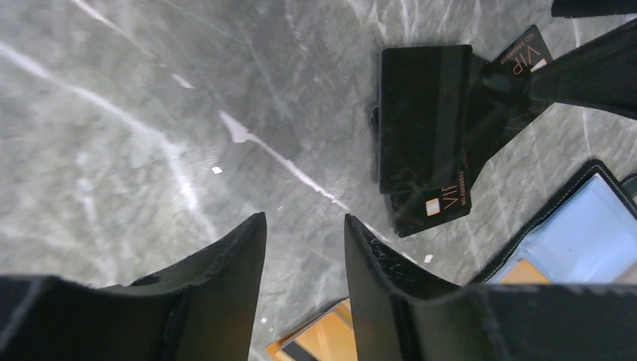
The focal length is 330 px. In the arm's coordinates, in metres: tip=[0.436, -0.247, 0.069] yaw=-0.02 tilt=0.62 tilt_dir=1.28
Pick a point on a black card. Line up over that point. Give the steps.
Black card: pixel (423, 71)
Going straight down, the gripper lands at: (291, 185)
Gap right in the image ≈ 0.073 m
Gap up in the image ≈ 0.068 m
Image right, in the arm's axes = (cos(yaw), sin(yaw)) = (cos(-0.02), sin(-0.02)) = (1.000, -0.020)
Image up, in the arm's axes = (-sin(yaw), cos(yaw)) = (0.020, 1.000)
Move = gap right × image right + gap up × image up = 0.073 × (1.000, -0.020) + 0.068 × (0.020, 1.000) = (0.074, 0.067) m
New position = tip + move = (0.436, -0.247) + (0.074, 0.067) = (0.510, -0.180) m
Distance to move = √(0.074² + 0.067²) = 0.100 m
Lined up before moving (within 0.02 m)? 0.100 ≥ 0.02, so no
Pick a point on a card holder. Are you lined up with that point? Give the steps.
Card holder: pixel (509, 256)
Going straight down, the gripper lands at: (291, 185)
Gap right in the image ≈ 0.167 m
Gap up in the image ≈ -0.064 m
Image right, in the arm's axes = (cos(yaw), sin(yaw)) = (cos(-0.02), sin(-0.02)) = (1.000, -0.020)
Image up, in the arm's axes = (-sin(yaw), cos(yaw)) = (0.020, 1.000)
Move = gap right × image right + gap up × image up = 0.167 × (1.000, -0.020) + (-0.064) × (0.020, 1.000) = (0.166, -0.067) m
New position = tip + move = (0.436, -0.247) + (0.166, -0.067) = (0.602, -0.314) m
Distance to move = √(0.166² + (-0.067)²) = 0.179 m
Lined up (within 0.02 m)? 0.179 ≥ 0.02, so no
